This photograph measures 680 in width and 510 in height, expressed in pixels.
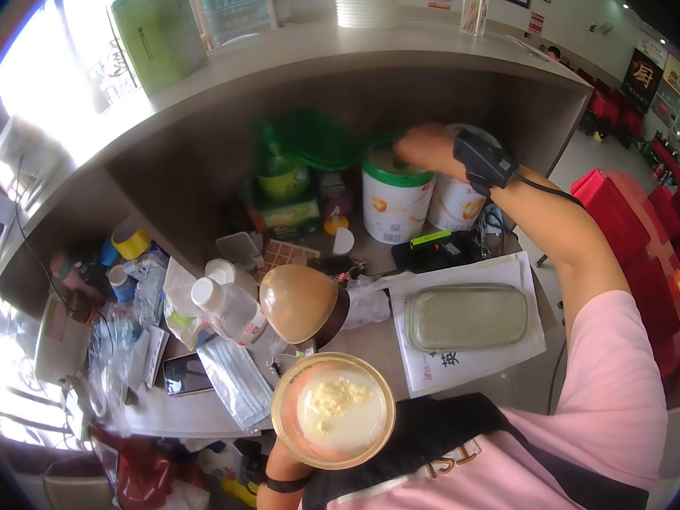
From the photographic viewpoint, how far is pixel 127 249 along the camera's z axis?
0.392 meters

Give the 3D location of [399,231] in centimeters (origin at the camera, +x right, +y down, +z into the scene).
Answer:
(10.6, -4.2, 46.1)

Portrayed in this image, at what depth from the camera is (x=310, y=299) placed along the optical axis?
233 mm

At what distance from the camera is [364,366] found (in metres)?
0.146

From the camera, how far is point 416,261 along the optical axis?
459 millimetres

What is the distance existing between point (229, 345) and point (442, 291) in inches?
14.64

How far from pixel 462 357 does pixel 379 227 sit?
275 millimetres

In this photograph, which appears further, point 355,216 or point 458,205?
point 355,216

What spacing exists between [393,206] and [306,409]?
0.329m

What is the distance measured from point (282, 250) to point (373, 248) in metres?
0.179

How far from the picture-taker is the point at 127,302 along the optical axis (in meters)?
0.425

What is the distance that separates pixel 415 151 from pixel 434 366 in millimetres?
330

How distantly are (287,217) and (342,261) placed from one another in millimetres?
130

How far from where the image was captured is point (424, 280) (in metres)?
0.418

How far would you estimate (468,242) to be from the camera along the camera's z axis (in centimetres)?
46.7

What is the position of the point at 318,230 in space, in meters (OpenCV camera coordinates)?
(-0.042, -0.050, 0.519)

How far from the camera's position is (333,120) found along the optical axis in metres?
0.426

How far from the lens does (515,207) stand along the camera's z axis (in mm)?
236

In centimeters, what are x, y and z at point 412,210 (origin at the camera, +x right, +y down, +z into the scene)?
(12.1, -7.4, 42.1)

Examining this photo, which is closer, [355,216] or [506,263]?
[506,263]
